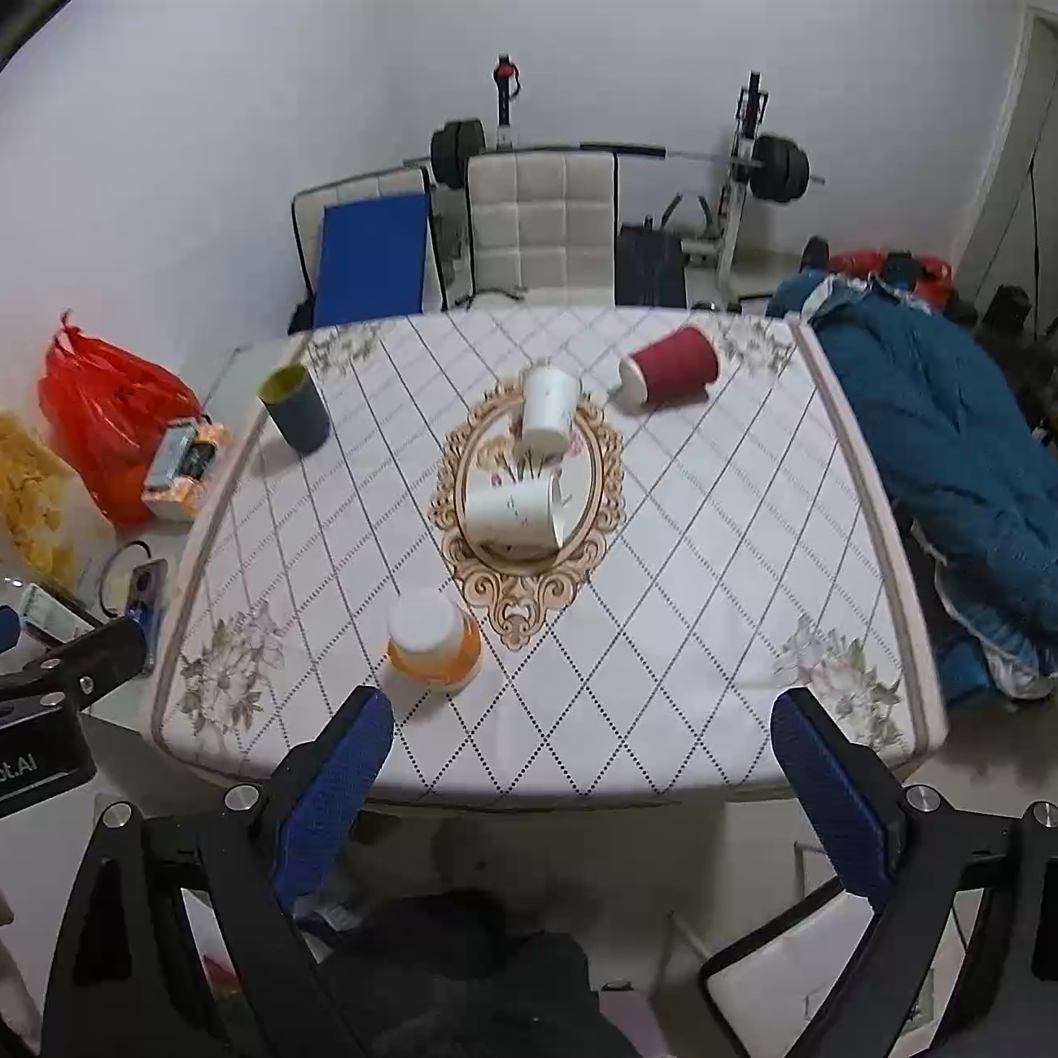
The vector from the dark teal cup located at (295, 408) to the white cup located at (548, 408) has a length of 12.1 in.
A grasp on the white cup located at (548, 408) requires a jaw opening of about 2.3 in.
The distance between the lens and the red cup located at (670, 365) is 22.7 in.
Of the orange cup located at (431, 640) and the white cup located at (548, 408), the camera is closer to the orange cup.
Looking through the camera, the dark teal cup located at (295, 408) is about 20.3 in away.
